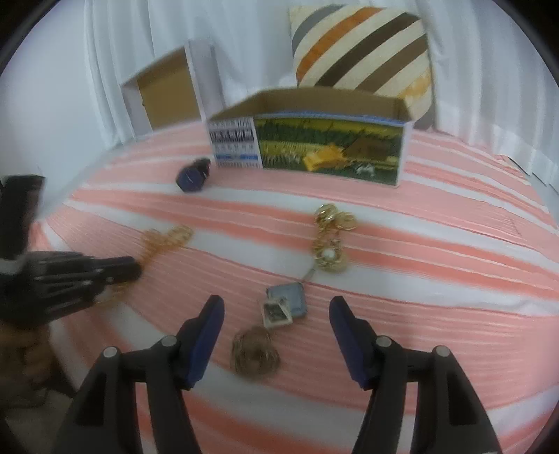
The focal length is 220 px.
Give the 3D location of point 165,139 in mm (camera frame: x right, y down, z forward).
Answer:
(-360, -332, 575)

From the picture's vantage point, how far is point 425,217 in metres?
0.189

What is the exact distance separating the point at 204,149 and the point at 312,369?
1.431 feet

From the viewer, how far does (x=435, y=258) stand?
0.497ft

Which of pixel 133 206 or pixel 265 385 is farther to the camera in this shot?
pixel 133 206

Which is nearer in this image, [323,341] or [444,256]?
[323,341]

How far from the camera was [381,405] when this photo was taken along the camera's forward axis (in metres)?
0.042

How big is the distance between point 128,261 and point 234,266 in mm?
111

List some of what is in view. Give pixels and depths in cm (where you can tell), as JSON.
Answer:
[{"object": "gold chain necklace", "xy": [330, 238]}, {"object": "striped pillow", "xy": [363, 49]}, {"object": "square pendant", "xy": [285, 304], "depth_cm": 13.7}]

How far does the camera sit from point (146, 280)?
0.175 m

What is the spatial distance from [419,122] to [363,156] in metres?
0.378

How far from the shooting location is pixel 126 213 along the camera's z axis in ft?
0.898

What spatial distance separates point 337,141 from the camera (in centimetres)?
22.1

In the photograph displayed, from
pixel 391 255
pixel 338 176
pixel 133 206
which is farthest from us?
pixel 133 206

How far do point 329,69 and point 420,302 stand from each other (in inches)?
21.49

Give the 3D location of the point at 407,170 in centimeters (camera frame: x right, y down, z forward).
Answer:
(19.6, -10.4, 26.1)

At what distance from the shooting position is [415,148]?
318mm

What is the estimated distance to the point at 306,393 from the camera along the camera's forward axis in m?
0.100
